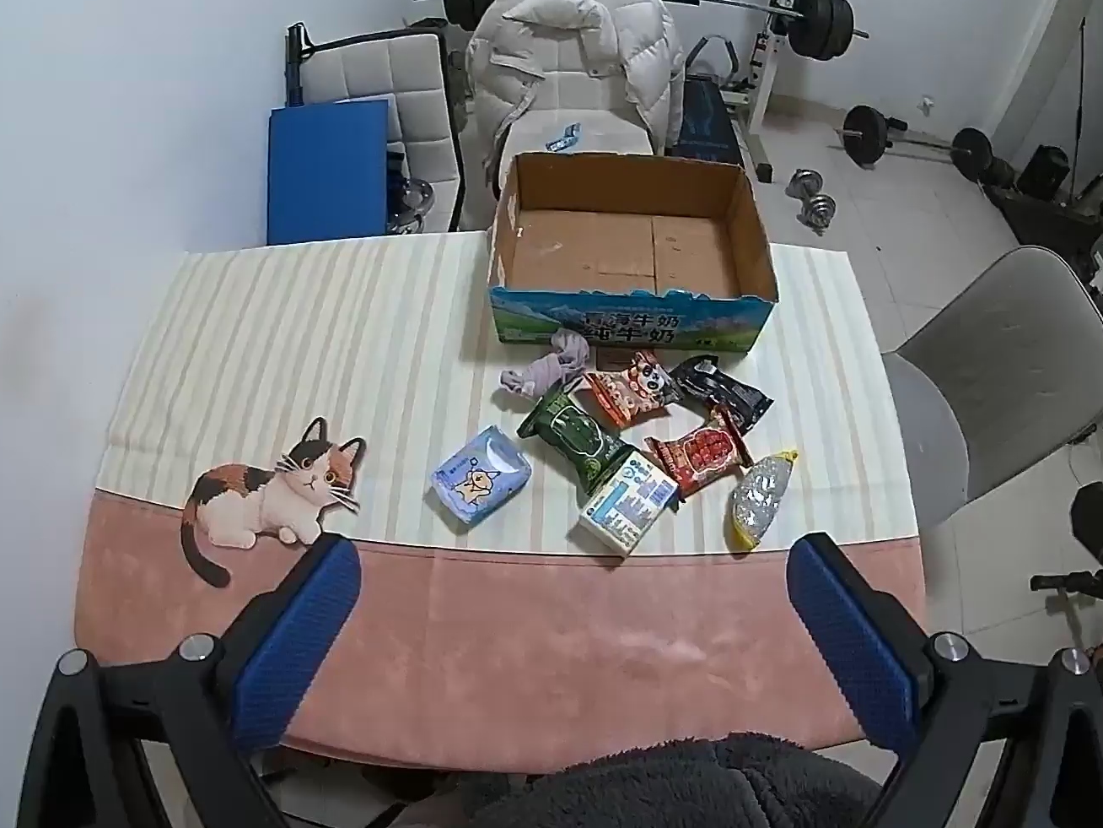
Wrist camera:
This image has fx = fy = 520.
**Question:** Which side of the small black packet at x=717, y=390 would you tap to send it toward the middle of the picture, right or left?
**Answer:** right

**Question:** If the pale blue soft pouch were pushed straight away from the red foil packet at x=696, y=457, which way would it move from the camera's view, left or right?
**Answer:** left

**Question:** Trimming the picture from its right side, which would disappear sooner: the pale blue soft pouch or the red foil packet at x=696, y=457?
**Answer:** the red foil packet

